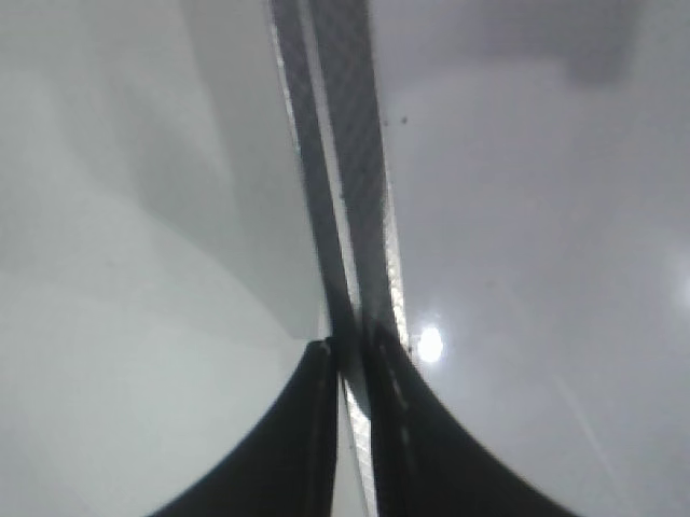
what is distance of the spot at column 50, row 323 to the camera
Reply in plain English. The spot at column 50, row 323 sits about 13.8cm away.
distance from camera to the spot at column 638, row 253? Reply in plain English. I'd estimate 14.0cm.
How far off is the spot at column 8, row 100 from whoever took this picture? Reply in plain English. 11.2cm from the camera.
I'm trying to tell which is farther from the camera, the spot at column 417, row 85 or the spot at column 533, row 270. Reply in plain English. The spot at column 533, row 270 is more distant.
